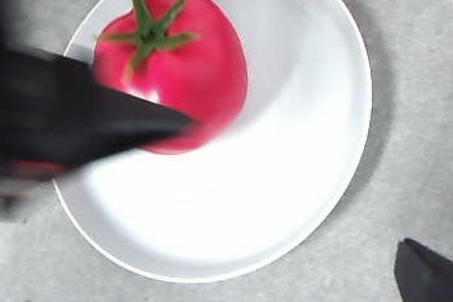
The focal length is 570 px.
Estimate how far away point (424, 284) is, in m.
0.108
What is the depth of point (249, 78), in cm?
30.9
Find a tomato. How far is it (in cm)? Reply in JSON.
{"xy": [177, 66], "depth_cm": 25.1}
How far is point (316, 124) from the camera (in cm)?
28.7
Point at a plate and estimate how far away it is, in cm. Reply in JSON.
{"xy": [302, 136], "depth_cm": 28.9}
